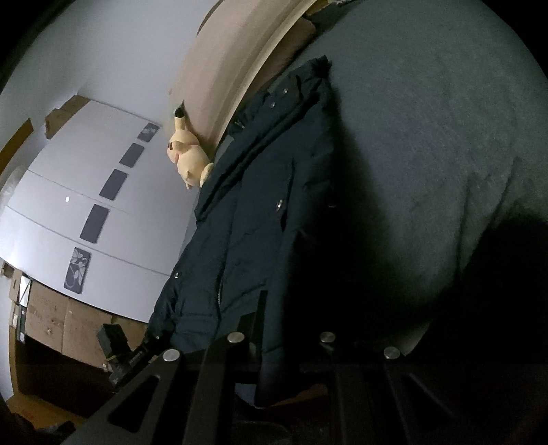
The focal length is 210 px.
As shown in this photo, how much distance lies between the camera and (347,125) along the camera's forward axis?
196mm

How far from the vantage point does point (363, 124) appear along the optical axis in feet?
0.58

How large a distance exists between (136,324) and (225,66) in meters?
1.53

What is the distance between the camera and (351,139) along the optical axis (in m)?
0.18

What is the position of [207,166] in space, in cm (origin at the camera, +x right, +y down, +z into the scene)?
(-27.1, -28.7, 76.7)

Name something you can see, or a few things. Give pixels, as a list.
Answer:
- white wardrobe (85,191)
- jacket (253,219)

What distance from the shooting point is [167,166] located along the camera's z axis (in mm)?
1737

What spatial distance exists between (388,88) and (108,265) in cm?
164.6

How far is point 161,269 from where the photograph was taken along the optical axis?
1.40m

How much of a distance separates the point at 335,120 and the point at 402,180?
0.436 feet

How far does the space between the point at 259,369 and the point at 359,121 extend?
22.7 centimetres

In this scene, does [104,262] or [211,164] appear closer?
[211,164]

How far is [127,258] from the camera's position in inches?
48.56

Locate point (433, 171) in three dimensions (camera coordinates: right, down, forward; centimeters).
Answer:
(10.7, -4.6, 10.8)

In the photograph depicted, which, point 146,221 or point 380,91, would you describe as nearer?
point 380,91

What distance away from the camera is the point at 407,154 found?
0.422ft

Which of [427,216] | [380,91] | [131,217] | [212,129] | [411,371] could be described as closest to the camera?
[411,371]

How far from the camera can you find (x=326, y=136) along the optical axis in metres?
0.18
